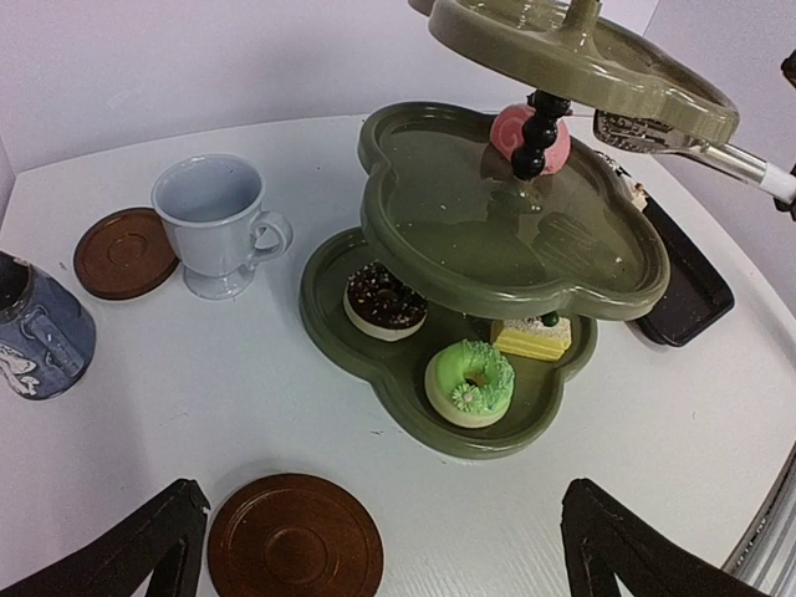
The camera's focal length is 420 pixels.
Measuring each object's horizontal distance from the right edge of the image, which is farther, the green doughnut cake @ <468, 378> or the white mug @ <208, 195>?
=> the white mug
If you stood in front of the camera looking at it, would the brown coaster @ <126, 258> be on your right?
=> yes
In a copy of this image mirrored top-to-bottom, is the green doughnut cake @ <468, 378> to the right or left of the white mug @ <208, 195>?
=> right
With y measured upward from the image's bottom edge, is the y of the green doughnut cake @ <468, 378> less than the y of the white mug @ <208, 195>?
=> yes
